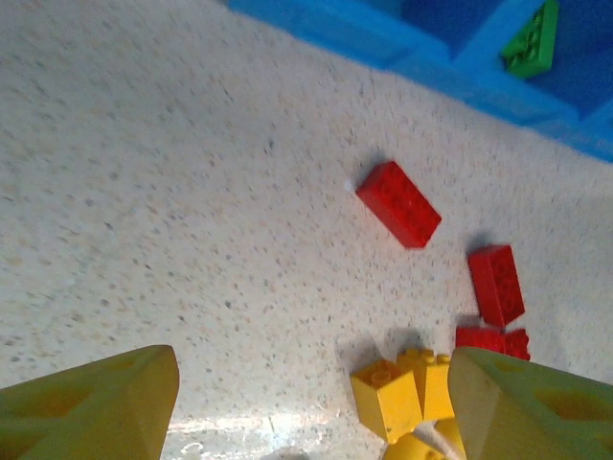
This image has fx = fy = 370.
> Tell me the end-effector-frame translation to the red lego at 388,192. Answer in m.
In the end effector's own frame, reaching the red lego at 388,192 takes a move of 0.05 meters right, 0.02 meters down and 0.18 meters forward.
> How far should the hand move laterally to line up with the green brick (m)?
Relative to the jaws, the side-to-side position of the green brick is 0.19 meters right.
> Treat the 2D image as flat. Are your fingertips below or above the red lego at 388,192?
The fingertips appear below the red lego at 388,192 in the 2D image.
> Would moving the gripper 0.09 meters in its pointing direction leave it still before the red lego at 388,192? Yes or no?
Yes.
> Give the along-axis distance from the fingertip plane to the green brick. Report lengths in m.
Projected onto the approach axis, the distance from the fingertips to the green brick comes to 0.30 meters.
